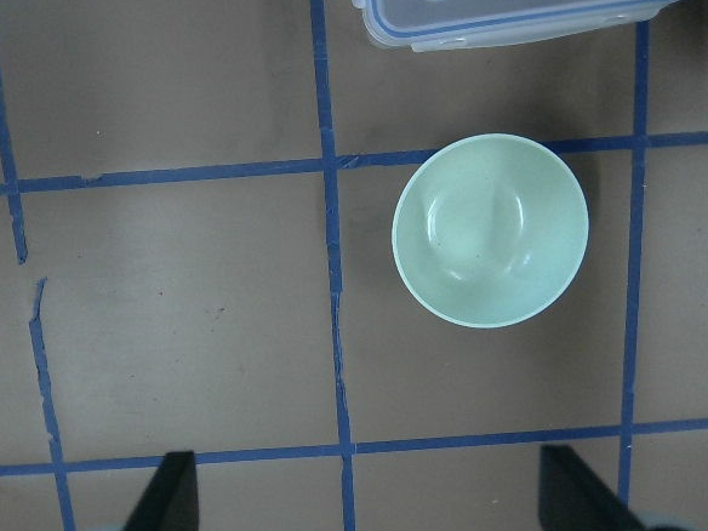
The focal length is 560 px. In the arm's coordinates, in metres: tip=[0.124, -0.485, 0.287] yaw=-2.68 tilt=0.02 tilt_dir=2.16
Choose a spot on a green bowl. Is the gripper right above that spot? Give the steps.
Green bowl: at (491, 221)
Where the gripper would land: (337, 281)
Offset right in the image ~ 0.122 m
Offset up in the image ~ 0.047 m
Image right, in the arm's axes = (cos(yaw), sin(yaw)) = (cos(-2.68), sin(-2.68)) = (-0.895, -0.445)
Image up, in the arm's axes = (-sin(yaw), cos(yaw)) = (0.445, -0.895)
Move = offset right * image right + offset up * image up = 0.122 * (-0.895, -0.445) + 0.047 * (0.445, -0.895) = (-0.088, -0.096) m
Goal = tip + move = (0.124, -0.485) + (-0.088, -0.096) = (0.036, -0.581) m
Length of the move = sqrt((-0.088)**2 + (-0.096)**2) = 0.130 m
Lined up (within 0.02 m)? 0.130 >= 0.02, so no
